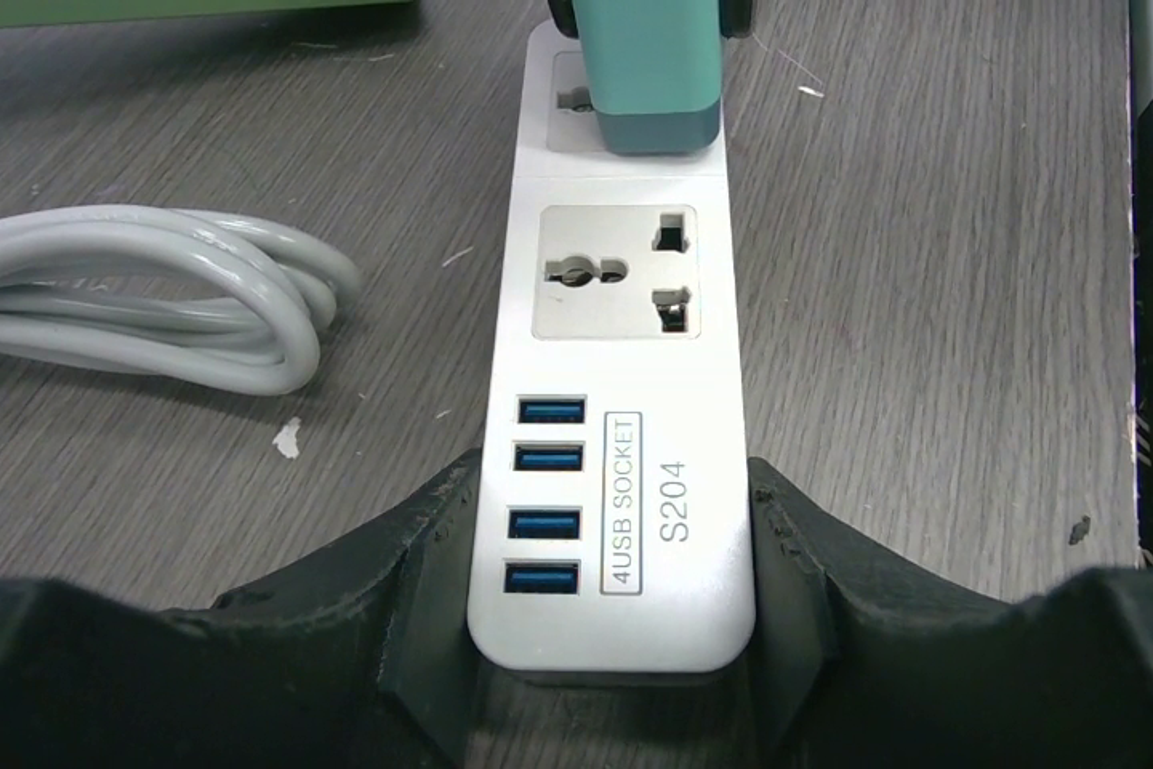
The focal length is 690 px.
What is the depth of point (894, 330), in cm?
17.6
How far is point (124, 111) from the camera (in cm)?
22.5
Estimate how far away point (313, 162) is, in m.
0.21
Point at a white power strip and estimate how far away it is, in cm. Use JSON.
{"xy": [612, 537], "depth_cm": 12.0}
